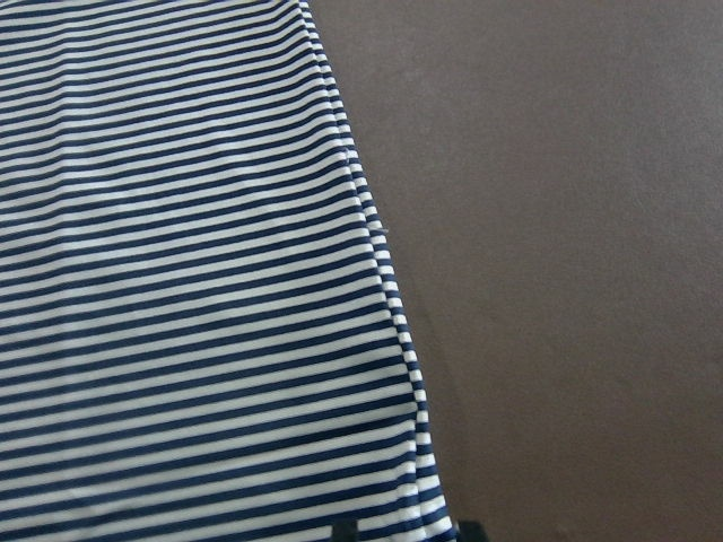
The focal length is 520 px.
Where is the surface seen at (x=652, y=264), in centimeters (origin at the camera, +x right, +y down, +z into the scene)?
(10.2, -0.2, 18.4)

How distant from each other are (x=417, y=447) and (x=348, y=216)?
0.084 meters

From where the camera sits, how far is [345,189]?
7.74 inches

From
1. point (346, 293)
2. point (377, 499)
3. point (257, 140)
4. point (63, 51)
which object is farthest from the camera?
point (63, 51)

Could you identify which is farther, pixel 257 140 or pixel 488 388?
pixel 257 140

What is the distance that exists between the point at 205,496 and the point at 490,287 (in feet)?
0.386

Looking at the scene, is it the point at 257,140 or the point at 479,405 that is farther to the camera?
the point at 257,140

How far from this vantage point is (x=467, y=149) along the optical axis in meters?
0.205

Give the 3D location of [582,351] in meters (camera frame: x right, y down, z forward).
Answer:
(0.074, 0.028, 0.175)

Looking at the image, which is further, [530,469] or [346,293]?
[346,293]

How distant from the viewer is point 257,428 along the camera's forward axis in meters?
0.172

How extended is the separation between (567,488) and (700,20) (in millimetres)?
198

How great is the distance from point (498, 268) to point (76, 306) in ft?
0.505

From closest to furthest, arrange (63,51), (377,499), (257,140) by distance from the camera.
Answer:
1. (377,499)
2. (257,140)
3. (63,51)

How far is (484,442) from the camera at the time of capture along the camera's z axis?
6.61 inches

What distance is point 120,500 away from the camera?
0.167 m

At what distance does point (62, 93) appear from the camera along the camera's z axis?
22.3cm

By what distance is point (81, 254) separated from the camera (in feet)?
0.645

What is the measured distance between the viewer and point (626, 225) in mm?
190

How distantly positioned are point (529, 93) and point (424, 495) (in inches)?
6.21

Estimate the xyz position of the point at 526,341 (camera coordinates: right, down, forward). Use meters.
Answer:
(0.056, 0.025, 0.178)

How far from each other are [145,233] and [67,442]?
0.255 feet

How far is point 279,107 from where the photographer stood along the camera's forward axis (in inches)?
8.54
